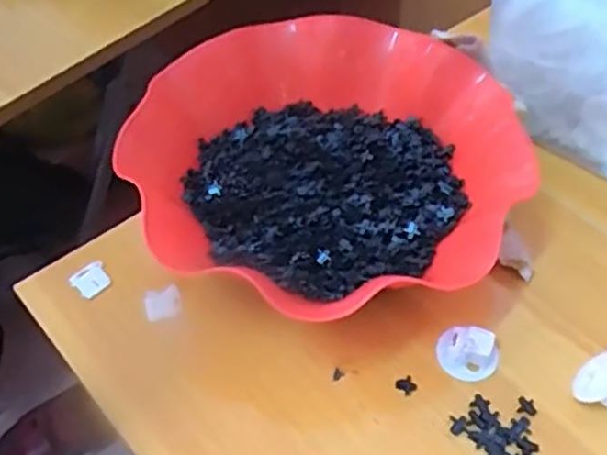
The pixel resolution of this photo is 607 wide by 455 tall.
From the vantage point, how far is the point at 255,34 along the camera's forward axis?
430 millimetres

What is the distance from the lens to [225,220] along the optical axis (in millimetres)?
393

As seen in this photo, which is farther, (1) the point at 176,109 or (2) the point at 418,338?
(1) the point at 176,109

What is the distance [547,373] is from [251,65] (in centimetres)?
25.3

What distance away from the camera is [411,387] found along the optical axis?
36.4cm

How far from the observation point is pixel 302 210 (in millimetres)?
400

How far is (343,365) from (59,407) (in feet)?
1.80

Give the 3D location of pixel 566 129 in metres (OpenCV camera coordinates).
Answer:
(0.168, -0.063, 0.445)

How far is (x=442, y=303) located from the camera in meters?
0.39

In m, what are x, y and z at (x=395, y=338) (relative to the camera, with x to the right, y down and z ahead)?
(0.050, 0.061, 0.379)

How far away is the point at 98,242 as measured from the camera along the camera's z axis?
0.42 metres

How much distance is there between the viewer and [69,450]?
79.4cm

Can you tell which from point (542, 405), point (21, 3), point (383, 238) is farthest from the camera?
point (21, 3)

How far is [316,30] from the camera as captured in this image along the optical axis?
1.454 feet

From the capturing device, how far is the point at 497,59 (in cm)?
43.9

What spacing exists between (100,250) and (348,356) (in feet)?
0.52

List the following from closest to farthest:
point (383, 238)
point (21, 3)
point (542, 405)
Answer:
point (542, 405)
point (383, 238)
point (21, 3)

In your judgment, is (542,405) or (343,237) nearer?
(542,405)

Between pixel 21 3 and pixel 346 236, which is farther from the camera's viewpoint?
pixel 21 3

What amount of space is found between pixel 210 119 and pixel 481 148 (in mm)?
167

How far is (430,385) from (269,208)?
0.13 m

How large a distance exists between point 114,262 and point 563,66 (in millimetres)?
292

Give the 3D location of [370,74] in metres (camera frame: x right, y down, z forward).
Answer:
(0.043, -0.098, 0.448)
